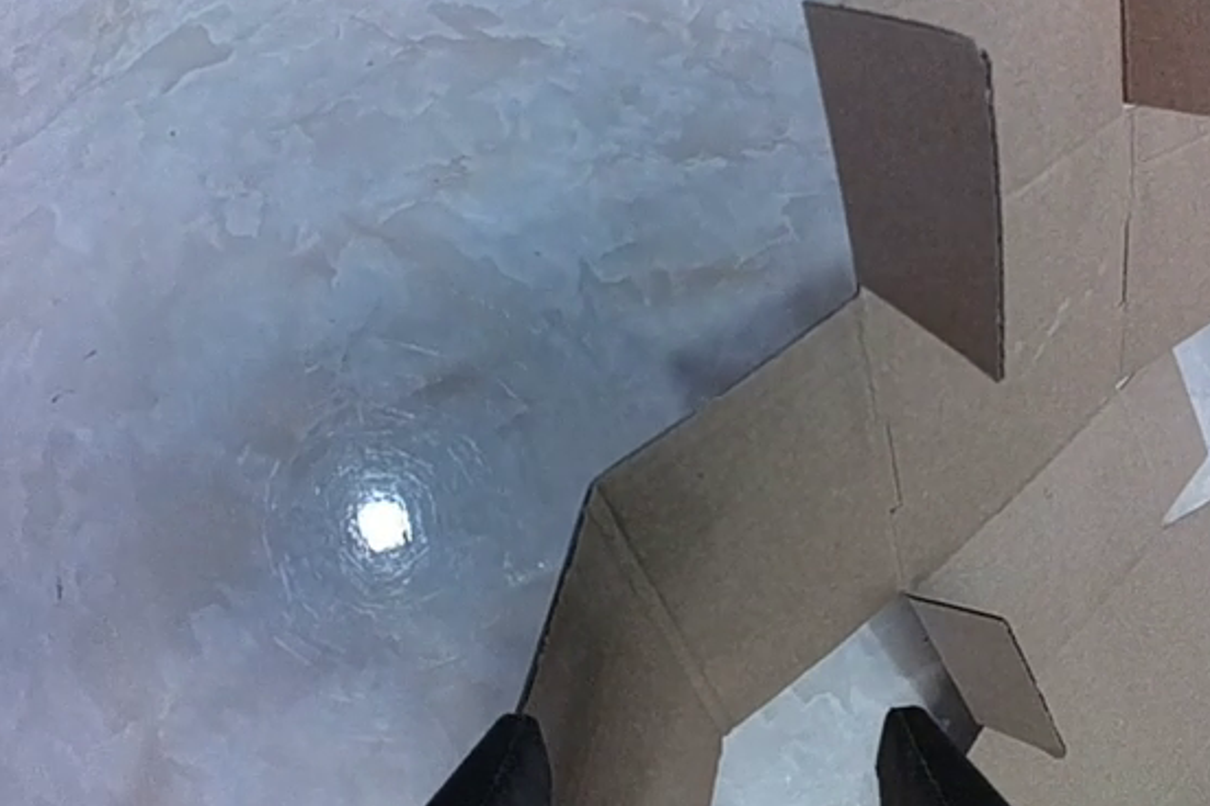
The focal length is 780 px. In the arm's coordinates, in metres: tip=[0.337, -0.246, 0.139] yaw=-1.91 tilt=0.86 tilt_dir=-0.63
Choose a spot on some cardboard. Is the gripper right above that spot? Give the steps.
Cardboard: at (974, 447)
Spot straight below the gripper: (566, 688)
Gap right in the image ~ 0.094 m
Gap up in the image ~ 0.061 m
Image right, in the arm's axes = (cos(yaw), sin(yaw)) = (cos(-1.91), sin(-1.91)) = (-0.333, -0.943)
Image up, in the arm's axes = (-sin(yaw), cos(yaw)) = (0.943, -0.333)
Move = gap right * image right + gap up * image up = 0.094 * (-0.333, -0.943) + 0.061 * (0.943, -0.333) = (0.026, -0.109) m
New position = tip + move = (0.337, -0.246) + (0.026, -0.109) = (0.363, -0.355) m
Length of the move = sqrt(0.026**2 + (-0.109)**2) = 0.112 m
Lined up (within 0.02 m)? 0.112 >= 0.02, so no
